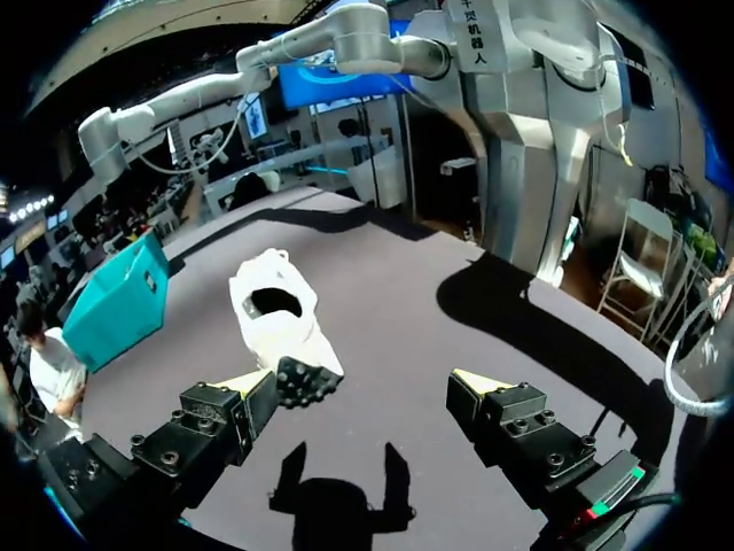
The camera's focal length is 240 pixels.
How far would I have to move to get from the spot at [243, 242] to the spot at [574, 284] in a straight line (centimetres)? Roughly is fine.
My estimate is 196cm.

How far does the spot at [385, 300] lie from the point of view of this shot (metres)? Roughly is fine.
Around 0.38m.

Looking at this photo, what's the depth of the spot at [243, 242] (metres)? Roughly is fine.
0.64m, roughly.

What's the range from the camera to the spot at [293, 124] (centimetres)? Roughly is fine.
454cm from the camera.

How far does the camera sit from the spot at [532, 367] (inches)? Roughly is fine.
Looks like 9in.

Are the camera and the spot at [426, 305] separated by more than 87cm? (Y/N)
N.

